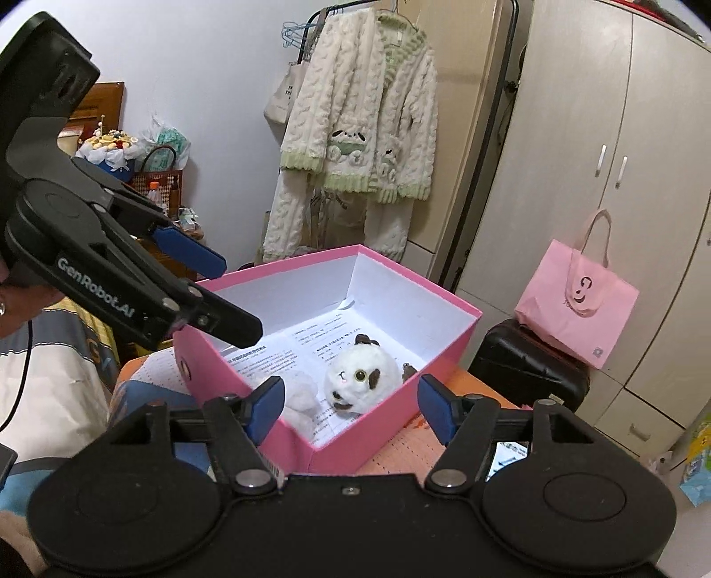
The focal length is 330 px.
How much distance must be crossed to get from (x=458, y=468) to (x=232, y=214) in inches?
63.46

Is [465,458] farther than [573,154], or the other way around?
[573,154]

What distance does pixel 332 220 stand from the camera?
153.6 cm

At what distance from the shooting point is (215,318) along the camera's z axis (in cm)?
14.3

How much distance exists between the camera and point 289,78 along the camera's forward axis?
1181mm

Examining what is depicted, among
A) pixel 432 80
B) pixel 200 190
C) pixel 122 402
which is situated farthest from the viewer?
pixel 200 190

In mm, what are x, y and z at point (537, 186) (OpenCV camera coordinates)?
(572, -369, 852)

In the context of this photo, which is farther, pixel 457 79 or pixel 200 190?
pixel 200 190

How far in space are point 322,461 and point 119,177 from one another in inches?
46.38

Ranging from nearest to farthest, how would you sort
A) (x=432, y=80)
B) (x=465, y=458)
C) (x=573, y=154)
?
(x=465, y=458)
(x=573, y=154)
(x=432, y=80)

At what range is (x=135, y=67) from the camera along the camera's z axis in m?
0.81

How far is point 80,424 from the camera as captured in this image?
1.508 ft

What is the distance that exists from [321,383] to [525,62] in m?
1.11

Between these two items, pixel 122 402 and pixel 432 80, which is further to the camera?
pixel 432 80

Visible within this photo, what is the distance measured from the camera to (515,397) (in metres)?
0.83

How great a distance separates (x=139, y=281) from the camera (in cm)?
9.9

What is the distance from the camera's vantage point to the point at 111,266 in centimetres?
8.9

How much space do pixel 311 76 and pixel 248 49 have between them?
0.59 metres

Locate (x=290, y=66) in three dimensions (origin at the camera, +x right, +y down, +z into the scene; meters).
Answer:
(-0.258, -1.044, 1.146)

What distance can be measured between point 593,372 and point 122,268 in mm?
1172

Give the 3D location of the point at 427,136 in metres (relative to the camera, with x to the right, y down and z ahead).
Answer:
(0.269, -0.592, 1.021)

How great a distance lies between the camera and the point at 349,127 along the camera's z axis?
890 millimetres

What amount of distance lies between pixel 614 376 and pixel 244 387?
3.636ft
